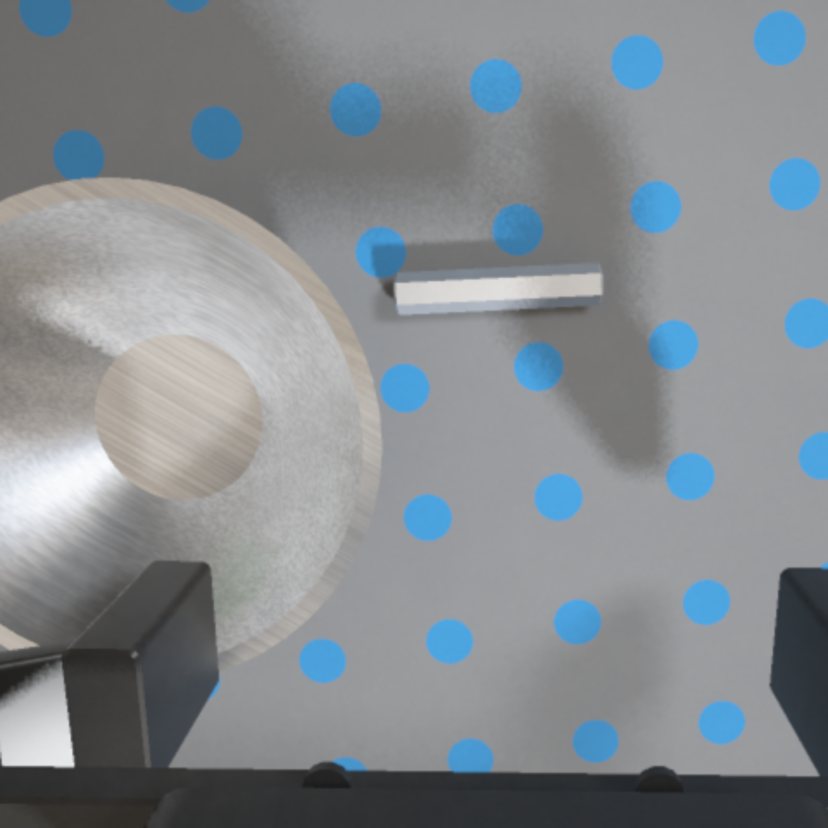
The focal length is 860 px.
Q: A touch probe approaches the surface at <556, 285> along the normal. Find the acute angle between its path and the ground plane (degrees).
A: 89
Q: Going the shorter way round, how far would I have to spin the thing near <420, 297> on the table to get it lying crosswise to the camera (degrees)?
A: 3
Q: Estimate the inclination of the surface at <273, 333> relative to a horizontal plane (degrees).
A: 45
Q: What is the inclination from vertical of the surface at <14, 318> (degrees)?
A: 43
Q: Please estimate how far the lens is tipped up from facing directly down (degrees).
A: 10
